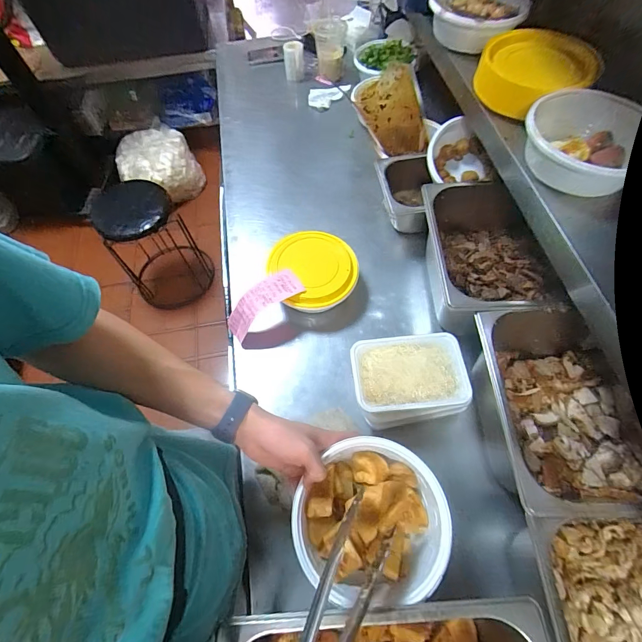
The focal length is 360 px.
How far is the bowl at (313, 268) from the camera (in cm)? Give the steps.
Edges: (265, 271), (359, 271)
Real size ≈ 17.8 cm
Size in pixels = 359 - 265 = 94 px
Distance = focal length * real size / size in pixels = 360 * 17.8 / 94 = 68.2 cm
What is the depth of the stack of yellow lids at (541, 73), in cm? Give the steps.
Edges: (474, 73), (601, 73)
Real size ≈ 20.1 cm
Size in pixels = 601 - 474 = 127 px
Distance = focal length * real size / size in pixels = 360 * 20.1 / 127 = 57.0 cm
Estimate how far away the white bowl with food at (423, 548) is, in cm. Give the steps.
Edges: (371, 436), (372, 608)
Real size ≈ 19.9 cm
Size in pixels = sqrt((372 - 371)^2 + (608 - 436)^2) = 172 px
Distance = focal length * real size / size in pixels = 360 * 19.9 / 172 = 41.7 cm
